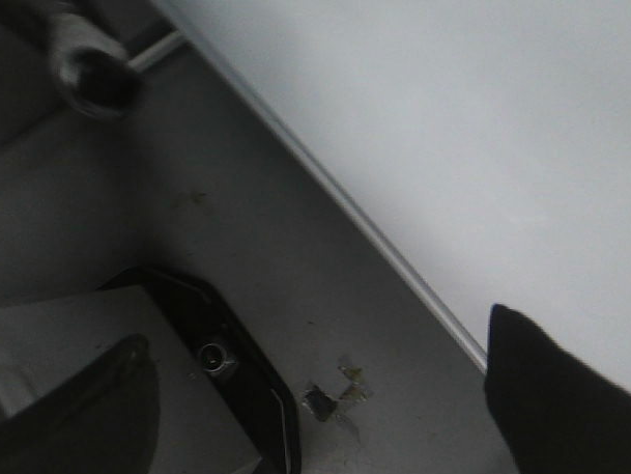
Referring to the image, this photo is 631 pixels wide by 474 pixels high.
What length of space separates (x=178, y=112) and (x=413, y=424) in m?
0.88

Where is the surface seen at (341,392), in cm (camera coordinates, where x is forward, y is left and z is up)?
(108.2, -5.5, -32.7)

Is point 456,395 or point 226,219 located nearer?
point 456,395

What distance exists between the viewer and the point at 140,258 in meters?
1.14

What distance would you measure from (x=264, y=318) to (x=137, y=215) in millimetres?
377

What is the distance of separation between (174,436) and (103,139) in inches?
30.33

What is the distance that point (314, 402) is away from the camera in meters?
1.08

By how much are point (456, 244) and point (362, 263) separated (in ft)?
2.41

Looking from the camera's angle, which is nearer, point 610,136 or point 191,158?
point 610,136

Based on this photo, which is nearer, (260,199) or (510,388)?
(510,388)

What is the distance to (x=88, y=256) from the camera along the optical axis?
1.14 metres

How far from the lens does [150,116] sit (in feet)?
4.00

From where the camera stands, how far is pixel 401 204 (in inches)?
17.08

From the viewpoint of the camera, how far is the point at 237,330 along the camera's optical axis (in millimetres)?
1063

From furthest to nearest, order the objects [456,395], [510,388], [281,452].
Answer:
[456,395] > [281,452] > [510,388]

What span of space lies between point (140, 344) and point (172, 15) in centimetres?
51.2

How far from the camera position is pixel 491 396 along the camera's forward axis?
118 mm

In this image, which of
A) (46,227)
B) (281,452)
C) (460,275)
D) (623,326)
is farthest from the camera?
(46,227)

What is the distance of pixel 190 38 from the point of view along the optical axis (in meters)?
0.53

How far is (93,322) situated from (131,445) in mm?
701

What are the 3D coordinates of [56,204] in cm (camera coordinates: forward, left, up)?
(117.3, 59.1, 7.4)

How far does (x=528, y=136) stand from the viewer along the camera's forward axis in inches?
13.15

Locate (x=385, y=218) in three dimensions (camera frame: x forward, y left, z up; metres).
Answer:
(0.453, -0.063, 0.017)
